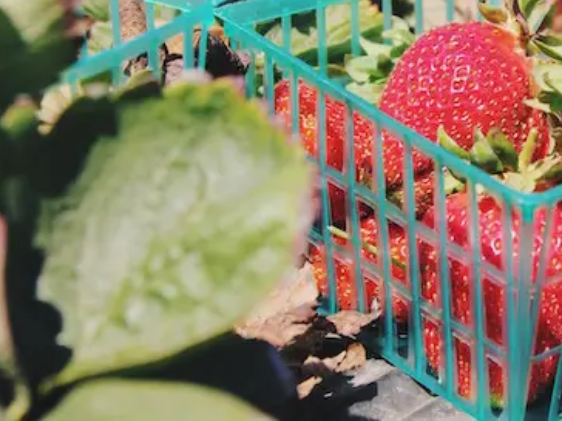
The physical width of the sunlit leaf at (155, 218) comes out to 0.061 m.
